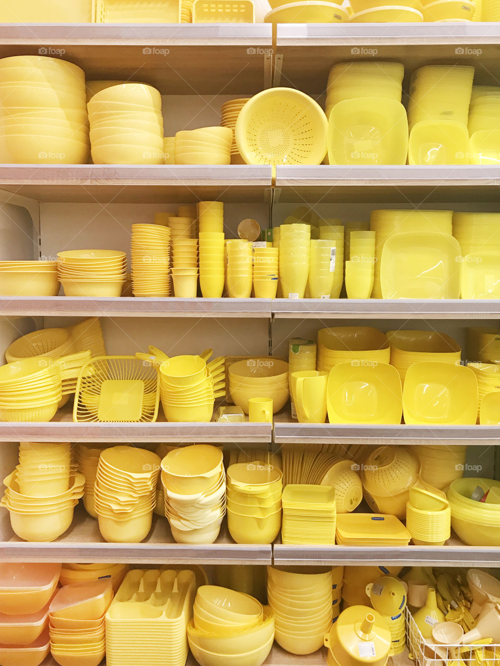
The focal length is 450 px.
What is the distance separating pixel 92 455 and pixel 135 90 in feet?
4.82

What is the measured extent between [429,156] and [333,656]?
77.6 inches

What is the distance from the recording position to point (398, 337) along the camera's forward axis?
2.03 m

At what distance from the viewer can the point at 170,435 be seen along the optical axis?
172 centimetres

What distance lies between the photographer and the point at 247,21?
5.88ft

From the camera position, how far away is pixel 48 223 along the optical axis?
2.12m

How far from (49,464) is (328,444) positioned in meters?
1.18

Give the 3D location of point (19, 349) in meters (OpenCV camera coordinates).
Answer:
(-1.00, 0.07, 1.96)

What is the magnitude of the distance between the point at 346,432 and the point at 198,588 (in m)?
0.91

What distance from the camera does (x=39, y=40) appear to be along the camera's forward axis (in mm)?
1636

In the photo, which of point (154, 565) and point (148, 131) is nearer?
point (148, 131)

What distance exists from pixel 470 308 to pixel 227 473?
3.75ft

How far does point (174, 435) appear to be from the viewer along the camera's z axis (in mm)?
1724

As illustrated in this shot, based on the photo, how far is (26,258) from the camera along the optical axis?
2076mm

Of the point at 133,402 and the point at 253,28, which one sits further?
the point at 133,402

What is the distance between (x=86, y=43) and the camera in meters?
1.64

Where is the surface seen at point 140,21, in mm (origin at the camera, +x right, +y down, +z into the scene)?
(-454, -1298, 1880)

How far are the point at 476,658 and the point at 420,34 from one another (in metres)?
2.28

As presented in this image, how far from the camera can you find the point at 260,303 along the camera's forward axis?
1.67 metres

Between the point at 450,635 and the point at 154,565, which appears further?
the point at 154,565

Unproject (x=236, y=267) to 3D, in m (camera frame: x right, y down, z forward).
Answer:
(-0.05, -0.25, 1.71)
